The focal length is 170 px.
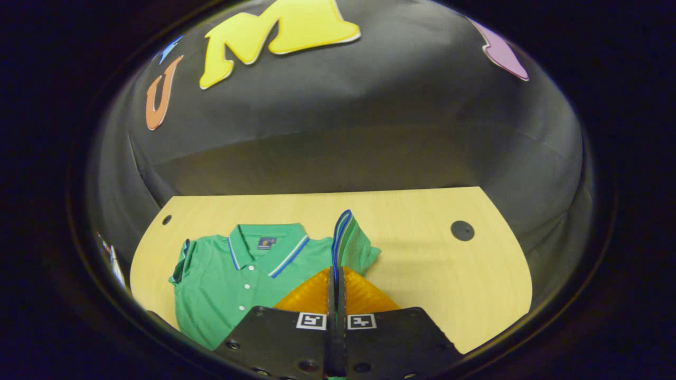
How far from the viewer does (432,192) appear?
36.1cm

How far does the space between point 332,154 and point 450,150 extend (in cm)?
23.2

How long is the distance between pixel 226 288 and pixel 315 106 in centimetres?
37.1

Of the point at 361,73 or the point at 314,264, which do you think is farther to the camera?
the point at 314,264

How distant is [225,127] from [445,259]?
0.49 metres

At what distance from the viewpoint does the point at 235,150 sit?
0.29m

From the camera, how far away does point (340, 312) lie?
6.9 cm

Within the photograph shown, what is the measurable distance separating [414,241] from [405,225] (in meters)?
0.04

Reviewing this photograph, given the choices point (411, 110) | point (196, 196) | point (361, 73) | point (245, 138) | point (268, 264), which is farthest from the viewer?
point (196, 196)

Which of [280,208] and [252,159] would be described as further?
[280,208]

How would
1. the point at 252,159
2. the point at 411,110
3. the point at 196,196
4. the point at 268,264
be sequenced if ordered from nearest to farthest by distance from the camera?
the point at 411,110
the point at 268,264
the point at 252,159
the point at 196,196

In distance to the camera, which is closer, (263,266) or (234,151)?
(263,266)

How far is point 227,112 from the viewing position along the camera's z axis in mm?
234

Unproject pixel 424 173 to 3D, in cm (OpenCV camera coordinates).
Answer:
(18.5, -5.1, 33.0)

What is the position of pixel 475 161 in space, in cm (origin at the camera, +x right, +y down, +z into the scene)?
(30.7, -8.4, 28.2)

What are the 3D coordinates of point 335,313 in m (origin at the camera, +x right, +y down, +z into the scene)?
(-0.002, 0.070, 0.068)

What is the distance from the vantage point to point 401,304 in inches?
6.87

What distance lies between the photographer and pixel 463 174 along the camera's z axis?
32.2 centimetres

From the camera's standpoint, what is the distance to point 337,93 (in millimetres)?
207

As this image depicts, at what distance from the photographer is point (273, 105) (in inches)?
8.91

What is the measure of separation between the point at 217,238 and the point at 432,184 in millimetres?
517

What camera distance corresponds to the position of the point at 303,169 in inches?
13.22

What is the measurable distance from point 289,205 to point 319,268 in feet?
0.64
